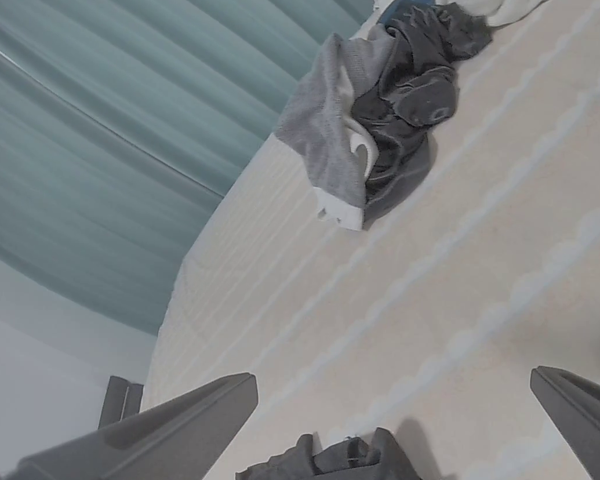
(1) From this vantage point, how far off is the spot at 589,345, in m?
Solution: ~0.103 metres
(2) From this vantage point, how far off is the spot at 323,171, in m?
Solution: ~0.407 metres
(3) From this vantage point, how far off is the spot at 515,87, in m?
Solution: ~0.218 metres
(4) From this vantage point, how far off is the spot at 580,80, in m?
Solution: ~0.155 metres
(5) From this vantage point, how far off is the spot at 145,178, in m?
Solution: ~1.727 metres
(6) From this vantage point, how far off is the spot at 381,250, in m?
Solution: ~0.291 metres
